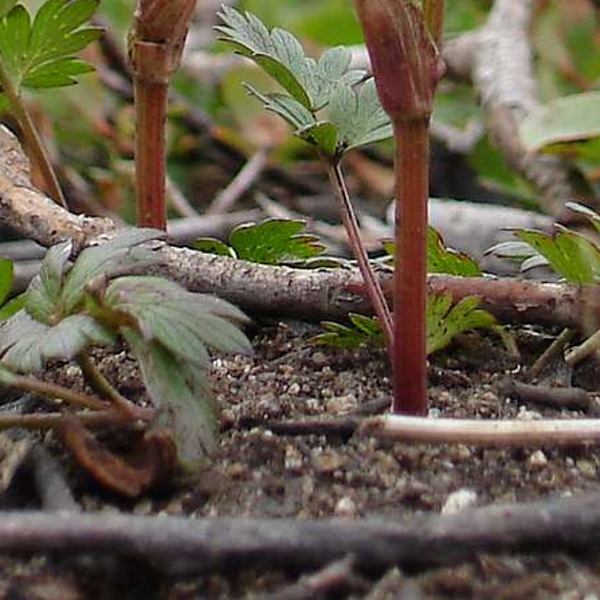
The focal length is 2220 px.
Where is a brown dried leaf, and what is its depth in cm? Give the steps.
Pixel: (118, 466)
Edge pixels: (62, 444), (175, 470)
Size in pixels = √((175 − 62)² + (470 − 444)²) = 116 px
Physical size ≈ 1.3 cm
Distance from the camera = focal length × physical size / size in pixels = 2220 × 1.3 / 116 = 24.9 cm
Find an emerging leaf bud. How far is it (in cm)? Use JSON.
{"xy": [169, 2], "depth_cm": 27.7}
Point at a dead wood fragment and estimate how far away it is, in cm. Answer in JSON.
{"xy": [513, 87], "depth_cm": 39.3}
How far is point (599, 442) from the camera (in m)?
0.265
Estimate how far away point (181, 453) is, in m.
0.252
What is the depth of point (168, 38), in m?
0.279
